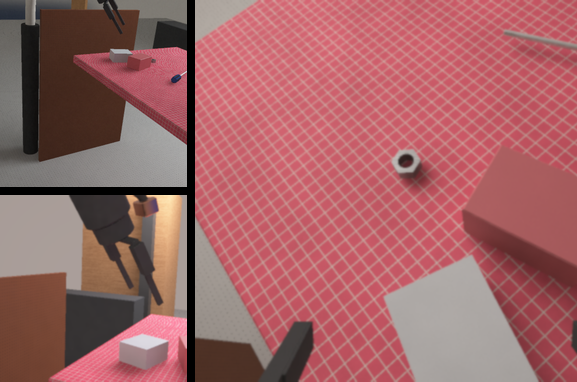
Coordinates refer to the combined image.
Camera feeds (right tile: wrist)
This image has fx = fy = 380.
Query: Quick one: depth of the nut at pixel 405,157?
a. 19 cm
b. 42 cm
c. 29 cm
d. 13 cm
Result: c.
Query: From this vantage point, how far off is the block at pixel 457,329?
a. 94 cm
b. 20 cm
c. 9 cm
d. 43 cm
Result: b.
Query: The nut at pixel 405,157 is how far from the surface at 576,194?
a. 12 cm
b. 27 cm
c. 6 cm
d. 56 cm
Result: a.
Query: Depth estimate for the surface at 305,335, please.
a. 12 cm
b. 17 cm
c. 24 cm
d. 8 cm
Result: a.
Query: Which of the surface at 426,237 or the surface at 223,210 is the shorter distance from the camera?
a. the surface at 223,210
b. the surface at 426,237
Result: b.
